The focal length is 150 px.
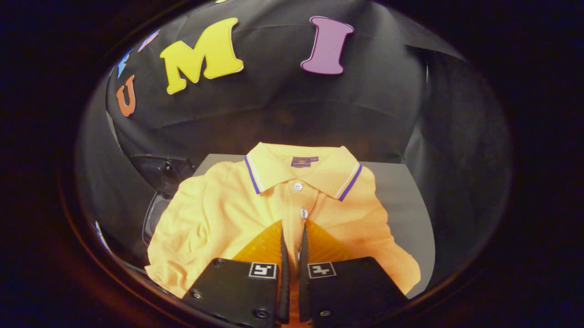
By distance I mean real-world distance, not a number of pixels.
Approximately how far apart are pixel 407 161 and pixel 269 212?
591mm

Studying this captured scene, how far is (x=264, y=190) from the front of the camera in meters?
0.15

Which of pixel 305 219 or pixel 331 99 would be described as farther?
pixel 331 99

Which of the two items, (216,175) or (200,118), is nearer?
(216,175)

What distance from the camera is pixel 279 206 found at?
139 millimetres

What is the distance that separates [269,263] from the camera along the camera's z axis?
2.43 inches

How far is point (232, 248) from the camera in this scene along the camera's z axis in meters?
0.10

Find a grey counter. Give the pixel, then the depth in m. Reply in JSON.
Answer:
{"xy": [401, 200], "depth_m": 0.156}

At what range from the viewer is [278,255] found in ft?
0.26

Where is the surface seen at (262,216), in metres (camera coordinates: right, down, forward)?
(-0.034, 0.059, 0.137)

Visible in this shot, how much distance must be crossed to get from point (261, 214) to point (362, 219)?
3.99 inches

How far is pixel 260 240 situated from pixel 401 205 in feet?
0.57

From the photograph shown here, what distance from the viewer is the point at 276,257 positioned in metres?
0.08

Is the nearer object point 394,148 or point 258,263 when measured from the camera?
point 258,263

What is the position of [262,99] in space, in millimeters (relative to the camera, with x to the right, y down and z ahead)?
(-117, -262, 456)

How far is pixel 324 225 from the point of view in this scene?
12.4 cm

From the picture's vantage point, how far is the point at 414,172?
43.5 centimetres

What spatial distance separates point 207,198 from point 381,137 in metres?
0.61
